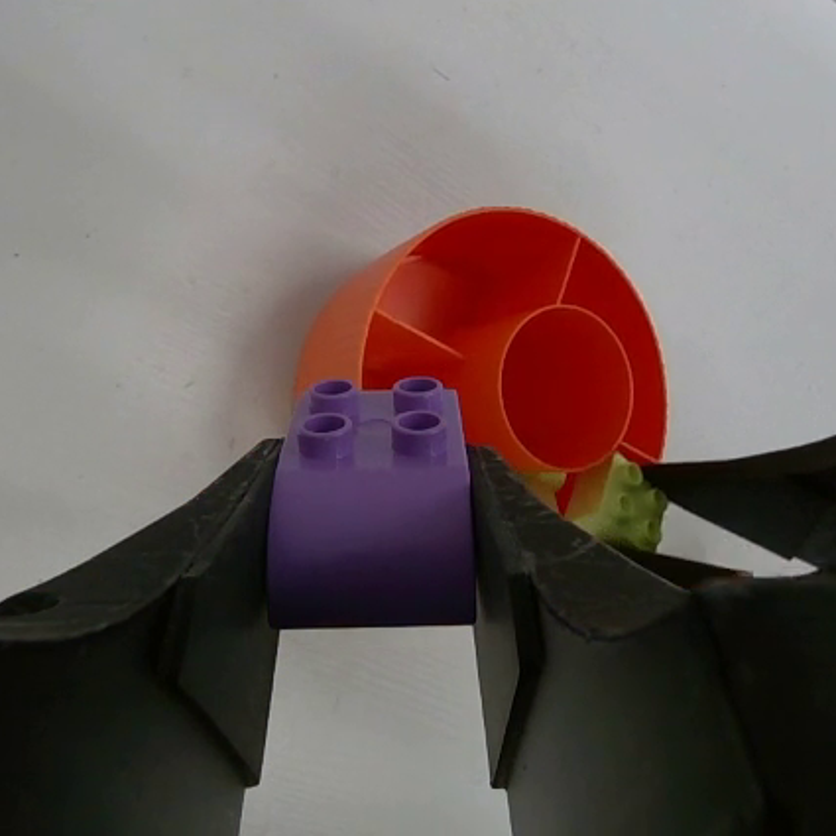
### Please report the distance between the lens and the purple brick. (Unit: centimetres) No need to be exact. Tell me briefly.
It's about 12 centimeters away.

